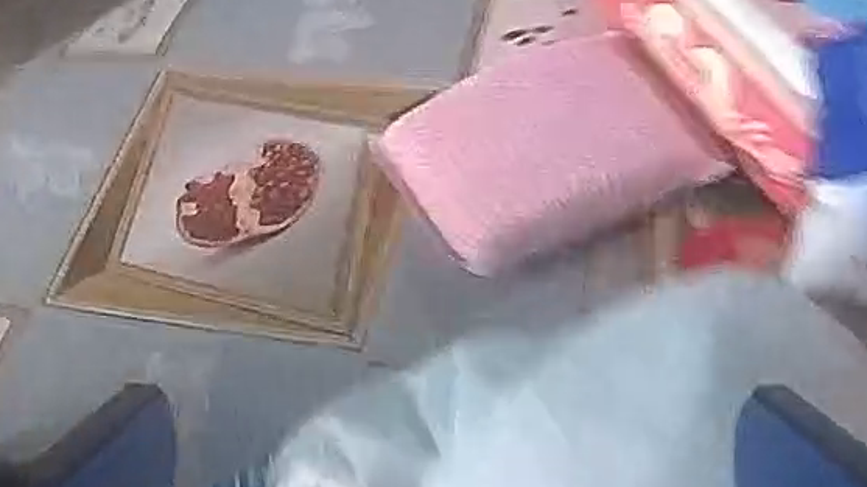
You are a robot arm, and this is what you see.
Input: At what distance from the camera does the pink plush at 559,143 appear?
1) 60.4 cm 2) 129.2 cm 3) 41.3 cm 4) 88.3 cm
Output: 3
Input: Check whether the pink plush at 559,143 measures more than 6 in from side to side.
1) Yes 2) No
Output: 2
